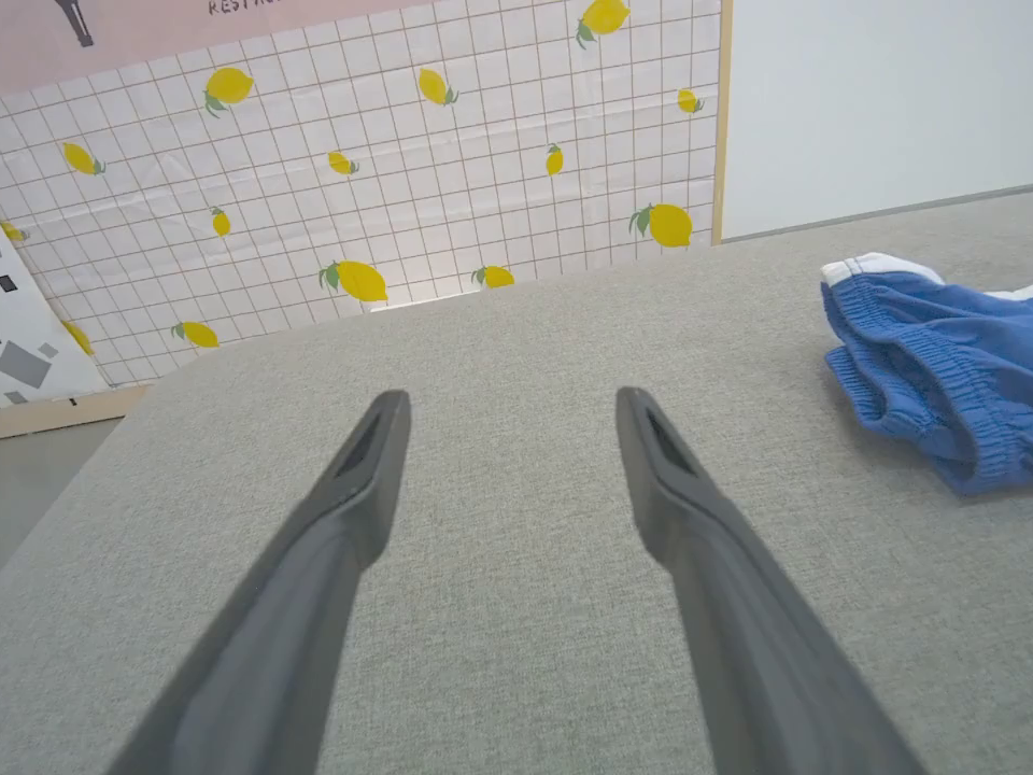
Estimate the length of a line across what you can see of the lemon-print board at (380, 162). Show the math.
Physical size: about 125.5 cm
Opposite edges: (19, 250), (716, 82)
Size in pixels = sqrt((716 - 19)^2 + (250 - 82)^2) = 717 px
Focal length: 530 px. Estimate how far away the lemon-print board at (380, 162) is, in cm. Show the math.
Distance from the camera = focal length * physical size / size in pixels = 530 * 125.5 / 717 = 92.8 cm
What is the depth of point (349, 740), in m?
0.194
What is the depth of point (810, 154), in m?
1.101
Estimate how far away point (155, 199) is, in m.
0.894
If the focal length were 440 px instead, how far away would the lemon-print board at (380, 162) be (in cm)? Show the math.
Distance from the camera = focal length * physical size / size in pixels = 440 * 125.5 / 717 = 77.0 cm
